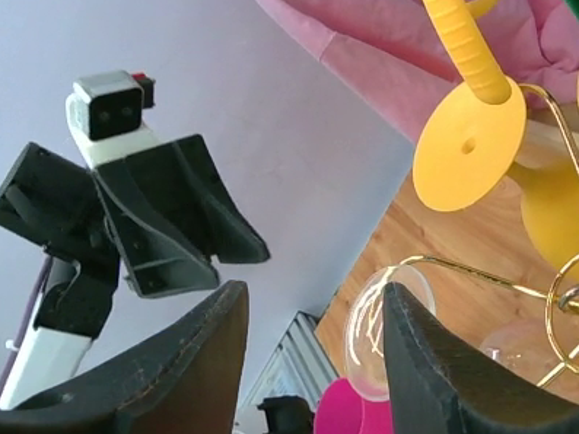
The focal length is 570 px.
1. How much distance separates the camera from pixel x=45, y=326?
The depth is 51.8 cm.
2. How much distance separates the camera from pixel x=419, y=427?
The depth is 8.6 cm.
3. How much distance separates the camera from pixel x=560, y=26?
The depth is 66.5 cm.
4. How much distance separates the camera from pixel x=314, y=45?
The depth is 53.8 cm.
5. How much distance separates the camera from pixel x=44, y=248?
The depth is 48.4 cm.
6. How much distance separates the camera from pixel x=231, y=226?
The depth is 40.9 cm.
